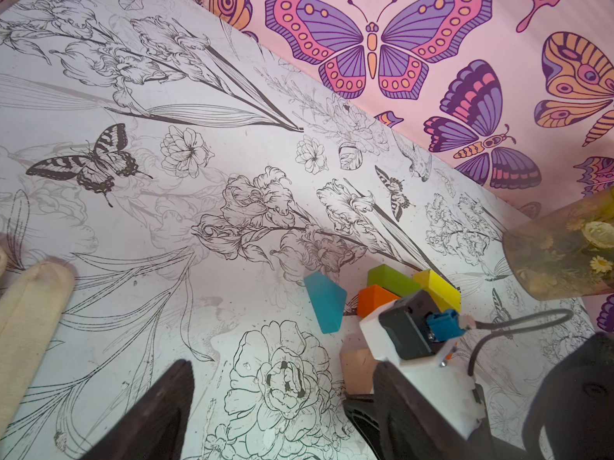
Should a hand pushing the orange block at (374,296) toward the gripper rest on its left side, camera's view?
No.
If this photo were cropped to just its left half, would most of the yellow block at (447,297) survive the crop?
No.
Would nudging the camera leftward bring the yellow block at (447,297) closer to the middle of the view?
No.
